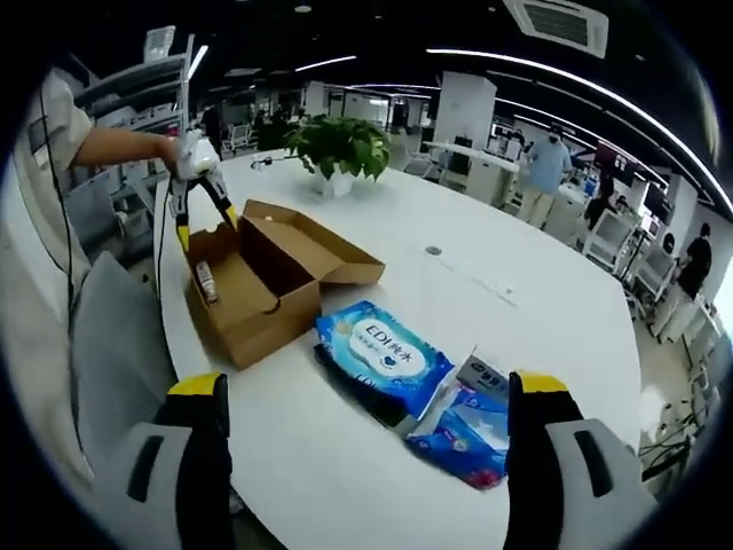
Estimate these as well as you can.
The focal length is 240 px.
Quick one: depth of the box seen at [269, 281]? Roughly 43.8 cm from the viewpoint.
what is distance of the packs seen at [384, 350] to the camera It's about 29.6 cm away.
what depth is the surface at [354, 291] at About 44.4 cm from the camera.
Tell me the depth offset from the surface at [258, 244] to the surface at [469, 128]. It's 400.0 cm deeper.
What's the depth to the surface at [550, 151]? Close to 171.3 cm.
